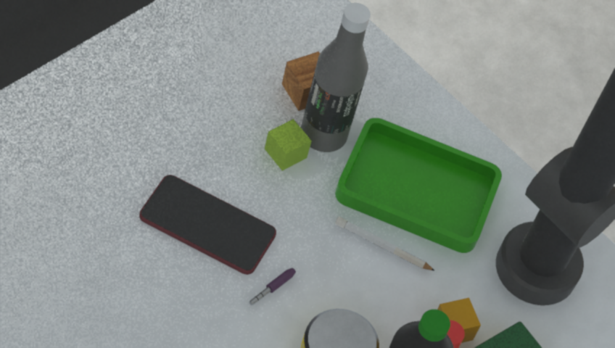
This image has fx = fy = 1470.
the bottle at pixel (338, 83) depth (feet): 5.6
greater camera distance (the spot at pixel (501, 75), the phone at pixel (208, 224)): spot at pixel (501, 75)
distance from camera to the cube at pixel (287, 144) (feet): 5.8
the tray at pixel (418, 185) depth (from camera) (feet): 5.9
measured depth of the spot at pixel (22, 14) (feet): 6.0
camera range to the spot at pixel (71, 133) (feet): 5.8
sensor-to-spot at pixel (378, 151) distance (feet): 6.0
the tray at pixel (418, 185) distance from the phone at pixel (208, 224) (feet): 0.9
